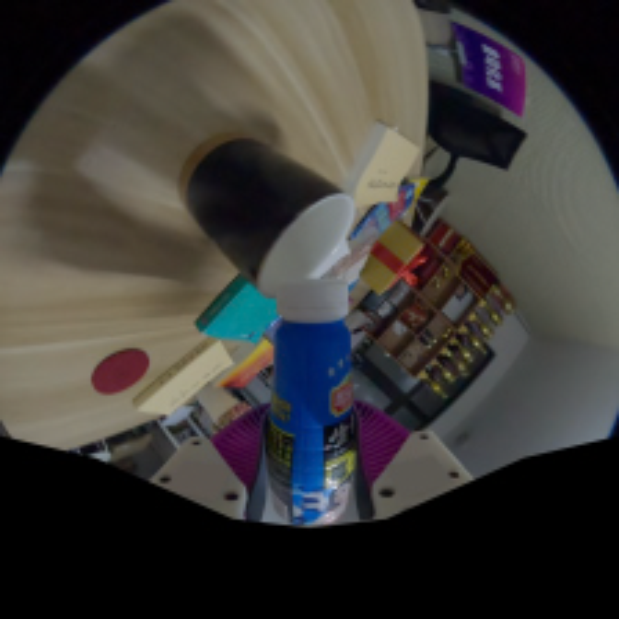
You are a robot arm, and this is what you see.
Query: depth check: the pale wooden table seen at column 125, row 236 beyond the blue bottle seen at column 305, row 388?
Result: yes
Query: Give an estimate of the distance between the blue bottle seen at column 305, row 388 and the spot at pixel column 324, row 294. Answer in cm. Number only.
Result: 4.3
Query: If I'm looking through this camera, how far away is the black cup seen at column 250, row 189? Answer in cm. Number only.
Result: 12.1
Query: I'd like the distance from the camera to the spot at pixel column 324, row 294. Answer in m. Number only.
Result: 0.108
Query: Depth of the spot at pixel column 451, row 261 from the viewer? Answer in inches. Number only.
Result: 107.9
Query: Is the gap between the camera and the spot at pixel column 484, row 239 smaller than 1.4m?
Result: no
